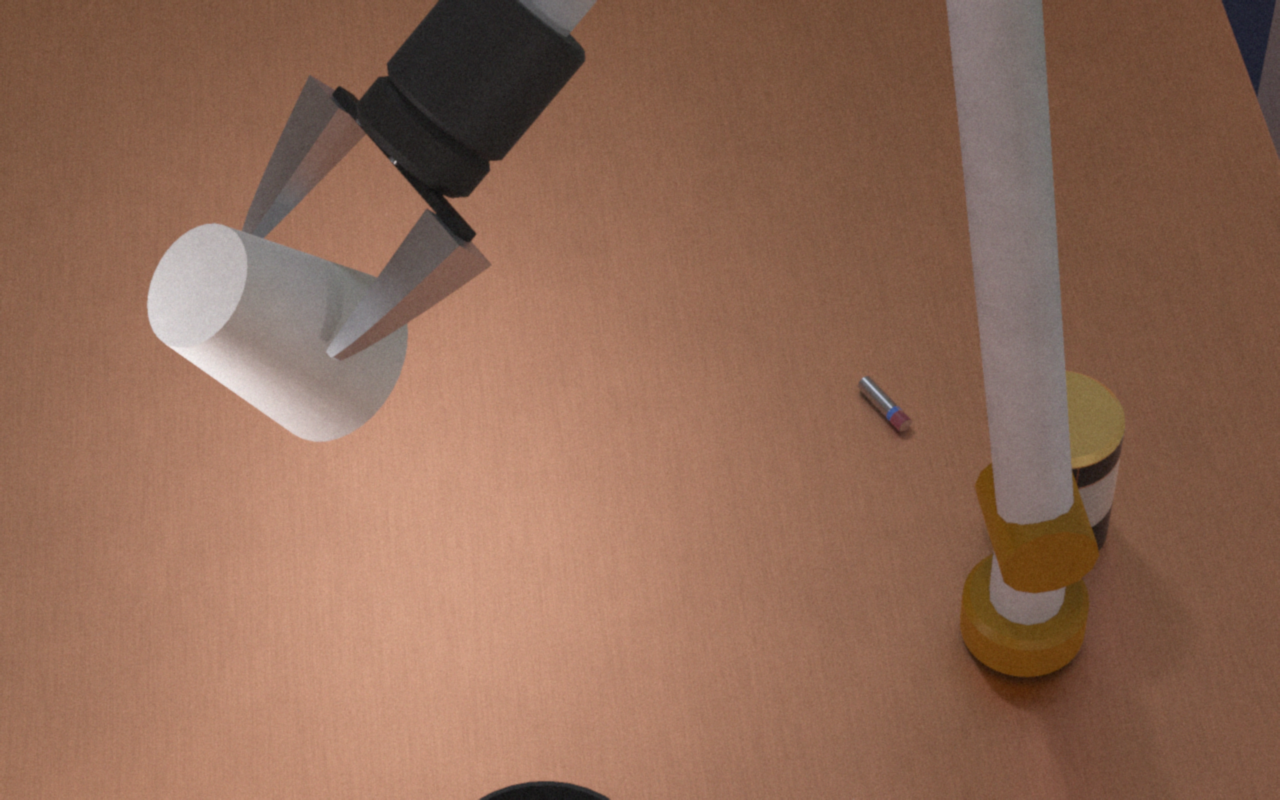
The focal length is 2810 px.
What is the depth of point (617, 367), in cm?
181.6
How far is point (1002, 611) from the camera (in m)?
1.638
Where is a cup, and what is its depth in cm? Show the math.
Location: (273, 329)
Opposite edges: (174, 242), (389, 393)
Apparent size = √((389 − 174)² + (393 − 242)²) = 263 px
True size ≈ 12.6 cm
Depth = focal length × true size ÷ apparent size = 2810 × 12.6 ÷ 263 = 134.6 cm
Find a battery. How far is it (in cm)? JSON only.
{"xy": [884, 403], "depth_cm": 177.8}
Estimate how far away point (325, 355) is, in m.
1.334
